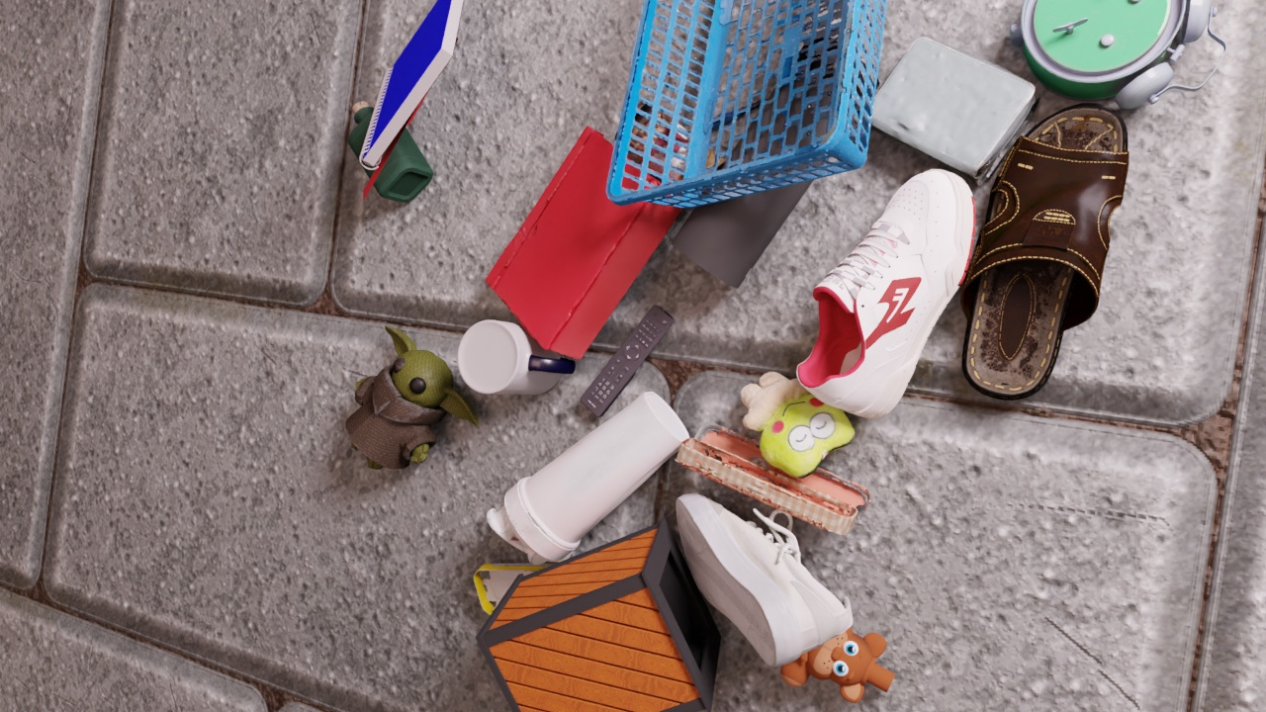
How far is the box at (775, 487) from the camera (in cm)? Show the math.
Edges: (686, 440), (857, 515)
True size across the view ~ 18.3 cm
Apparent size = sqrt((857 - 686)**2 + (515 - 440)**2) = 187 px
Focal length ~ 910 px
Distance from the camera = focal length * true size / apparent size = 910 * 18.3 / 187 = 89.1 cm
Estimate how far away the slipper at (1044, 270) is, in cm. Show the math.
Edges: (1087, 104), (999, 399)
True size across the view ~ 26.8 cm
Apparent size = sqrt((1087 - 999)**2 + (399 - 104)**2) = 308 px
Distance from the camera = focal length * true size / apparent size = 910 * 26.8 / 308 = 79.2 cm
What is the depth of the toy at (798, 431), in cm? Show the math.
Edges: (746, 385), (814, 470)
True size across the view ~ 10.7 cm
Apparent size = sqrt((814 - 746)**2 + (470 - 385)**2) = 109 px
Distance from the camera = focal length * true size / apparent size = 910 * 10.7 / 109 = 89.3 cm
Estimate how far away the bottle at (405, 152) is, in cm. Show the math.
Edges: (357, 103), (413, 200)
True size across the view ~ 13.6 cm
Apparent size = sqrt((413 - 357)**2 + (200 - 103)**2) = 112 px
Distance from the camera = focal length * true size / apparent size = 910 * 13.6 / 112 = 110.5 cm
